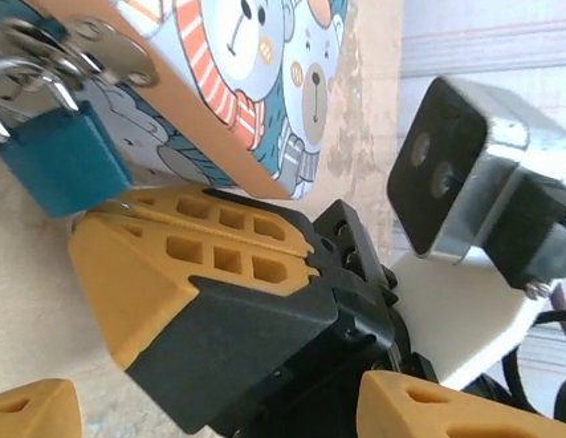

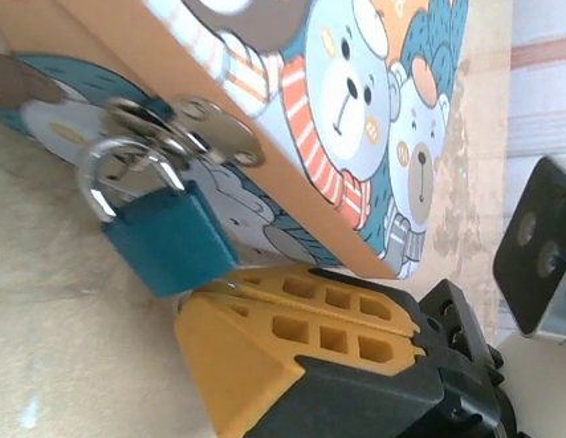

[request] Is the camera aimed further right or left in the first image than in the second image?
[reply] right
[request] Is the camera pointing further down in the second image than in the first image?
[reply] no
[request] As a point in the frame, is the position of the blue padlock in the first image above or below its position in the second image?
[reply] above
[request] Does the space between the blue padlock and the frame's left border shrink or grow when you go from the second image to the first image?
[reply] shrink
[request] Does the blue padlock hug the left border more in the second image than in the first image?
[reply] no
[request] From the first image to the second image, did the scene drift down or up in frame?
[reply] down
